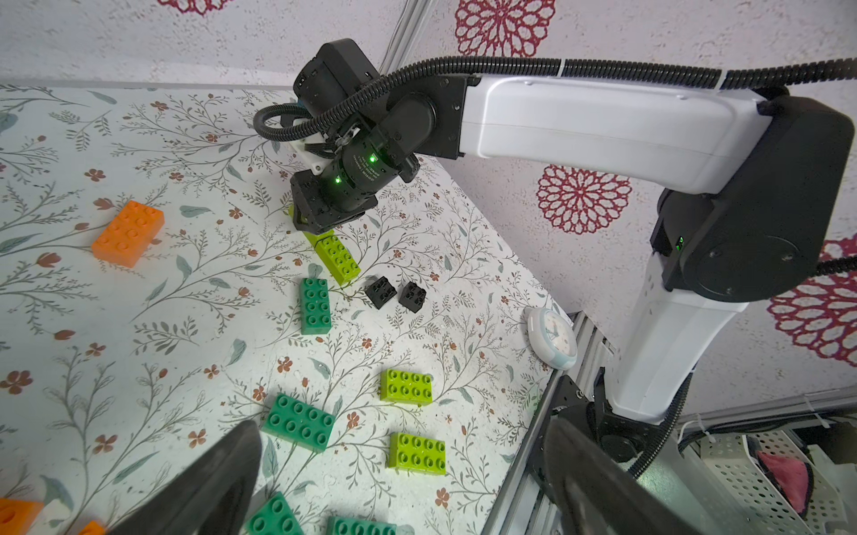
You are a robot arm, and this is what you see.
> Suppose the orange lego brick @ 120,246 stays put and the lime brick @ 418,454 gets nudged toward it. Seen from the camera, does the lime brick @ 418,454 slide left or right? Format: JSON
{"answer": "left"}
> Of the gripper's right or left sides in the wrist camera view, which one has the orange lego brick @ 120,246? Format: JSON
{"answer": "left"}
